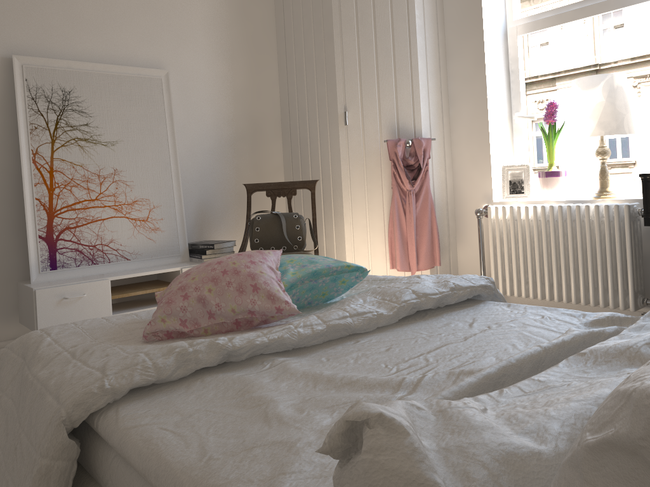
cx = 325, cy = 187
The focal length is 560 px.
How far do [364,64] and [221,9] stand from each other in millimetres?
1032

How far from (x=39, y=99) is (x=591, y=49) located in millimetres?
3041

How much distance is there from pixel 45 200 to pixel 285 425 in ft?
8.11

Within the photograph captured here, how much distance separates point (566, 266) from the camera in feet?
9.67

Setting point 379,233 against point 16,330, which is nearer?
point 16,330

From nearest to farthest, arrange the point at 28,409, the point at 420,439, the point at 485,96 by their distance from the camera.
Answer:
the point at 420,439, the point at 28,409, the point at 485,96

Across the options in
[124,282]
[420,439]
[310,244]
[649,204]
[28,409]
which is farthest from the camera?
[310,244]

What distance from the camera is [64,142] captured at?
2.97 meters

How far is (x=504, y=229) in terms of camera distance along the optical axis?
10.5ft

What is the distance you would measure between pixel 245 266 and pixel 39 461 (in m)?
0.62

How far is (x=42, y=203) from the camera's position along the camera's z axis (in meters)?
2.86

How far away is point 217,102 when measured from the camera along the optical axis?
12.0 feet

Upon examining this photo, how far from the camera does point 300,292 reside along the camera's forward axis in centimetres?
156

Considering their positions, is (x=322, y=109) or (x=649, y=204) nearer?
(x=649, y=204)

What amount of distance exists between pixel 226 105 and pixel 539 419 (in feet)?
10.8

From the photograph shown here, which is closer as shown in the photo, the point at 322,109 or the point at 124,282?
the point at 124,282

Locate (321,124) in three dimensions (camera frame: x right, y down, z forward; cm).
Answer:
(-2, -41, 365)

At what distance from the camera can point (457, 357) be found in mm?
1129

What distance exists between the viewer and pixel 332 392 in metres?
0.96

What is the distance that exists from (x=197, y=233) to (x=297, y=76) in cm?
125

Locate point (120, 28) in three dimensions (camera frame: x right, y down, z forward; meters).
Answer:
(-1.19, -0.93, 3.26)

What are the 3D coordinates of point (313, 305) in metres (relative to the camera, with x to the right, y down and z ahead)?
(-0.03, 0.35, 1.64)

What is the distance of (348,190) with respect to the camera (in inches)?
138
